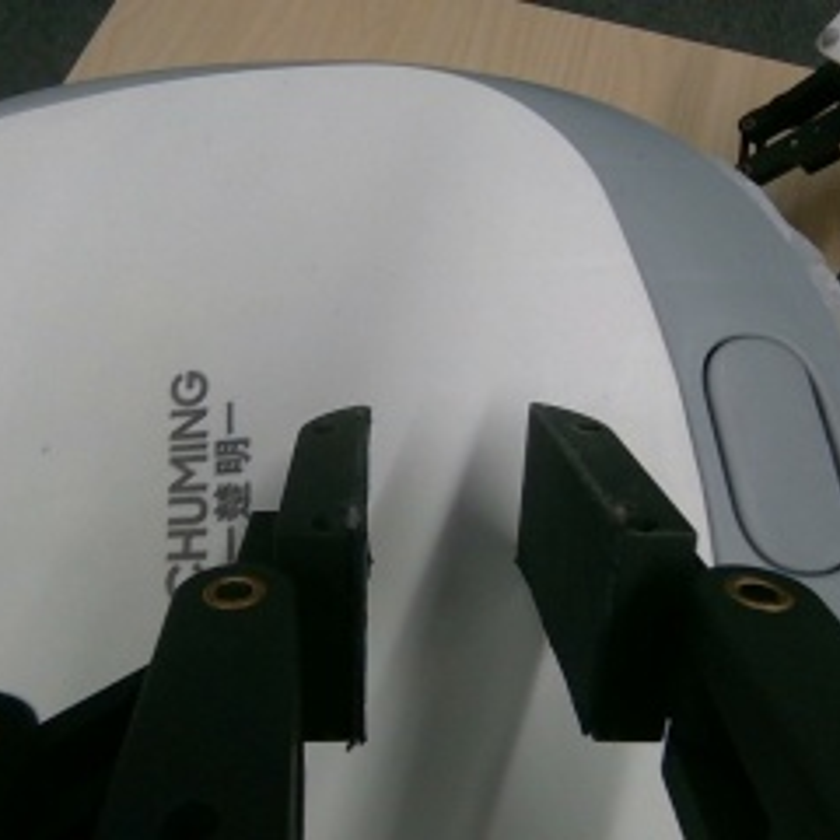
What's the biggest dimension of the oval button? 1.6 inches.
